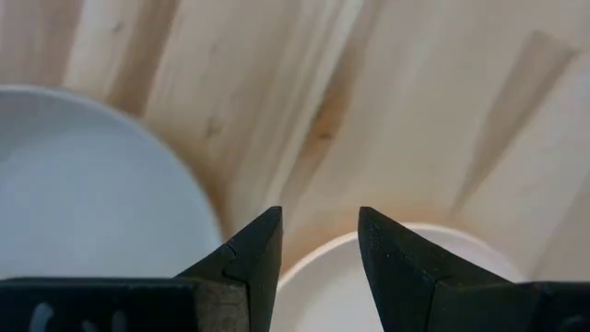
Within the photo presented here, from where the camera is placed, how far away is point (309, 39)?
16.1 cm

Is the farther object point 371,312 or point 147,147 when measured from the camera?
point 371,312

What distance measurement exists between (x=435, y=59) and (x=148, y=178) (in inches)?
6.95

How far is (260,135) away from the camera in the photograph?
0.558 feet

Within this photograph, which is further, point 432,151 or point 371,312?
point 371,312

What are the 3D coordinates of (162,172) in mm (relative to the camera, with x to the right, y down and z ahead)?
(-77, 2, 171)

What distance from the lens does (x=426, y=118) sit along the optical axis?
173 millimetres

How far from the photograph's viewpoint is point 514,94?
0.173 meters

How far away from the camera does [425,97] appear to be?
171 mm

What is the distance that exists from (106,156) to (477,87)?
0.709ft

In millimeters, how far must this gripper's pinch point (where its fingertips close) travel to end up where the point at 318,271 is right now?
84

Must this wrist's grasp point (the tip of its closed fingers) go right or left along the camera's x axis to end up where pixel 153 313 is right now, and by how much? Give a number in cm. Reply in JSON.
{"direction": "left", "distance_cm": 2.7}

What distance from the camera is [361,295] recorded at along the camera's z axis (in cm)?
19.5

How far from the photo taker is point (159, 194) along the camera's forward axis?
174mm

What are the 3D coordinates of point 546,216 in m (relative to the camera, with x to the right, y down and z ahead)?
(0.161, 0.031, 0.191)

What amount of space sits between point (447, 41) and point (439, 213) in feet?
0.333

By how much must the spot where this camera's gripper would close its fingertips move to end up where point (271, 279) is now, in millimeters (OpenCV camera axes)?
(-17, 12, -27)

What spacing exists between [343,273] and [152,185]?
5.06 inches

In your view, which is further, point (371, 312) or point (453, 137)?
point (371, 312)

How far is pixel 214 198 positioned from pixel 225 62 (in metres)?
0.077

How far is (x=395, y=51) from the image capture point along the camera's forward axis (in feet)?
0.540

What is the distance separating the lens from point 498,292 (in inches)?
1.73

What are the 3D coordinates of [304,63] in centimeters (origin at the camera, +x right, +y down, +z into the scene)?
(0.4, -5.8, 16.3)

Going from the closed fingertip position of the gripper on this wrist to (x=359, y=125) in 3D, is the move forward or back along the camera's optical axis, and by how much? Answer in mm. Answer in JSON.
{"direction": "forward", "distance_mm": 63}

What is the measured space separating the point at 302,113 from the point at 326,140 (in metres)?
0.021
